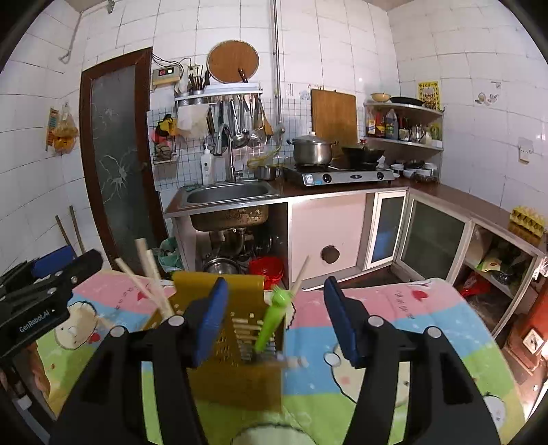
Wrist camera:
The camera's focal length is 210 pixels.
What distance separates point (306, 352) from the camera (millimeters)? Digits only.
272
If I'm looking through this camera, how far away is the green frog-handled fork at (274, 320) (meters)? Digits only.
0.199
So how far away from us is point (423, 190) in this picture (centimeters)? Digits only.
118.1
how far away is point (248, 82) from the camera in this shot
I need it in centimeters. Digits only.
123.7
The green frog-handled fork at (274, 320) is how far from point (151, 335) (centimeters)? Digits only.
15.1
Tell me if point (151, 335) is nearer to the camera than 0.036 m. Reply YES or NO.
NO.
